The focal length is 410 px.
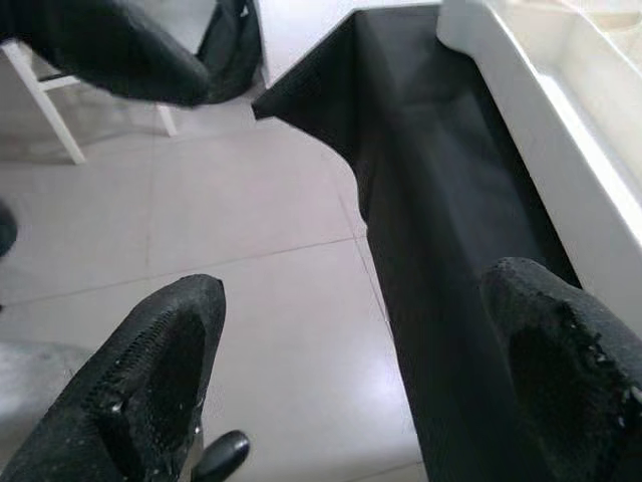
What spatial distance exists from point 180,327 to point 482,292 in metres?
0.07

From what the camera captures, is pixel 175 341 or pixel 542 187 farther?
pixel 542 187

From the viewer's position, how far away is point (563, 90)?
0.808 feet

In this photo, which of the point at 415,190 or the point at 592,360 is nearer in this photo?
the point at 592,360

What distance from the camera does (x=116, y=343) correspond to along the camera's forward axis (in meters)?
0.07

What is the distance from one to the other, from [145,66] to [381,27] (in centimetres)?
23.6

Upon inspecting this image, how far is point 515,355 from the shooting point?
0.277 ft

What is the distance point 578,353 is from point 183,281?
0.08 meters

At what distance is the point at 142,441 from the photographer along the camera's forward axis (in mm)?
64

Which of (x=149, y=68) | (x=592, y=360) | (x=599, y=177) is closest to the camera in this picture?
(x=592, y=360)

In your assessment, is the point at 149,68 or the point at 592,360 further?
the point at 149,68

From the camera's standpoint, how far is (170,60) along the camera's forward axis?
118mm

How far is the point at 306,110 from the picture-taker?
0.37 m

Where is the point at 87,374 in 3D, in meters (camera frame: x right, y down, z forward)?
(-0.037, 0.022, 0.064)

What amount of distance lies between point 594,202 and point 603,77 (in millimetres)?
104

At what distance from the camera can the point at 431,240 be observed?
204 millimetres

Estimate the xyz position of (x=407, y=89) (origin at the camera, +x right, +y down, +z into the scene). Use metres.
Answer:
(0.055, -0.093, 0.258)

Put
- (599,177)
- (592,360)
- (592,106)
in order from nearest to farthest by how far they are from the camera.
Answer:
(592,360)
(599,177)
(592,106)

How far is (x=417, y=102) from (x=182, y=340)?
21.8 cm

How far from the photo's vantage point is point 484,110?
247mm

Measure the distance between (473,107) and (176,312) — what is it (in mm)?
230

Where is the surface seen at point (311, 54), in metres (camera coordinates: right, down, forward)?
(-0.008, -0.154, 0.343)

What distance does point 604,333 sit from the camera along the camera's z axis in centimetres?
6.6
